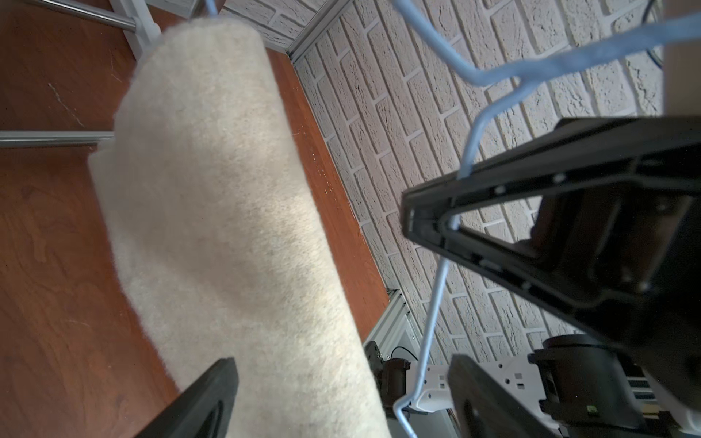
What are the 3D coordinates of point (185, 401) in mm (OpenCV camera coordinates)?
(-46, 47, 71)

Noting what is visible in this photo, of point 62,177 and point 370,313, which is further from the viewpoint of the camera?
point 370,313

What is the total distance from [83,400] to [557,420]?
0.49m

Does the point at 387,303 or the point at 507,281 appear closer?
the point at 507,281

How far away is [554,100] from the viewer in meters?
0.46

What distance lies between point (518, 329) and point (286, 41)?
0.92 metres

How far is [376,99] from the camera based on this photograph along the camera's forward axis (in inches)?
25.16

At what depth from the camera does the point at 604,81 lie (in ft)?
1.39

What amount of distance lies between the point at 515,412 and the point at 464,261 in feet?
0.16

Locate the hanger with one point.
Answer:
[436,299]

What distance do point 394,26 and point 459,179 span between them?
2.096 ft

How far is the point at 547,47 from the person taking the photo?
449mm

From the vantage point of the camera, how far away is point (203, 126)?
0.12 m

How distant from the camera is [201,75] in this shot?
11.7cm

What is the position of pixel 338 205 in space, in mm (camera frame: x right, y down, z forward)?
(-18, -50, 643)

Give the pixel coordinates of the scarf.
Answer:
(213, 213)

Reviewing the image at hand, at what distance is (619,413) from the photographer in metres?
0.24

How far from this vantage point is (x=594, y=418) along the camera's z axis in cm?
25.1

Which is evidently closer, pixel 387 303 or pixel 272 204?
pixel 272 204
